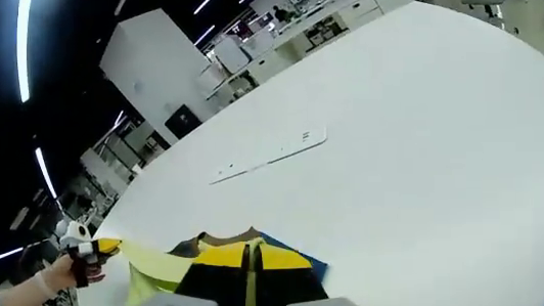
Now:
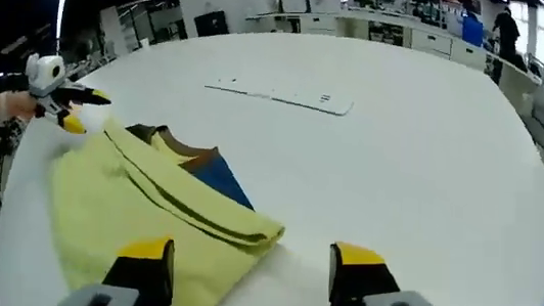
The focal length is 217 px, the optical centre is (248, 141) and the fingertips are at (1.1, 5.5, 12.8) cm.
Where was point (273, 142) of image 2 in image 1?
[289, 197]
